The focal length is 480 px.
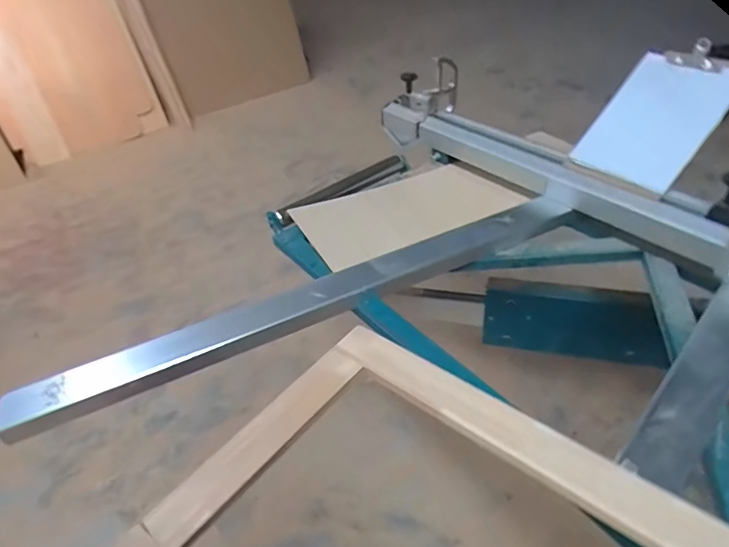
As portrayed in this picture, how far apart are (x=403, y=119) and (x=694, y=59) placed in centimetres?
71.4

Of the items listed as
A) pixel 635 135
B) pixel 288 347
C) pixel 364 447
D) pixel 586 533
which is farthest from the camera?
pixel 288 347

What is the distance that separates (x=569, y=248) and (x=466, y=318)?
0.560 m

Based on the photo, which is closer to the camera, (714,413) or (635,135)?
(714,413)

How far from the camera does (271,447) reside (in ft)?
2.198

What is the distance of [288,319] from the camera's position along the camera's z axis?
2.923 feet

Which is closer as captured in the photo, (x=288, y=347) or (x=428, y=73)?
(x=428, y=73)

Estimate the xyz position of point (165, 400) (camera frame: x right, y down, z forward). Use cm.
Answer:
(-68.1, 43.4, 164.4)

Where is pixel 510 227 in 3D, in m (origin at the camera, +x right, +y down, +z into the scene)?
(0.324, -0.103, 1.062)

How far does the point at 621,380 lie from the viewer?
5.167ft

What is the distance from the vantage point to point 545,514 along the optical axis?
139.1 centimetres

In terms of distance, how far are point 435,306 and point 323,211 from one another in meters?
0.526

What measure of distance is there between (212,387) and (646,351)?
4.537 ft

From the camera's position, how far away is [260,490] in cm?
147.4

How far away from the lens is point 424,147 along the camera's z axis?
1384 mm

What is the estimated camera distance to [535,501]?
1.424 metres

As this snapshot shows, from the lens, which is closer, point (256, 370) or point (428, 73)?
point (428, 73)

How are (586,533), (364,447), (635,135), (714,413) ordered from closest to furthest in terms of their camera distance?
(714,413) → (635,135) → (586,533) → (364,447)

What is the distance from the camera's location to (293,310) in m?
0.907

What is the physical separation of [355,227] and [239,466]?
2.495ft

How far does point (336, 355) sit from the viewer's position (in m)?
0.788

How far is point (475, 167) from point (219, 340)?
2.800 feet

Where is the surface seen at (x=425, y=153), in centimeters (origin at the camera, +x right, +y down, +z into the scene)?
(17.7, -34.6, 138.6)
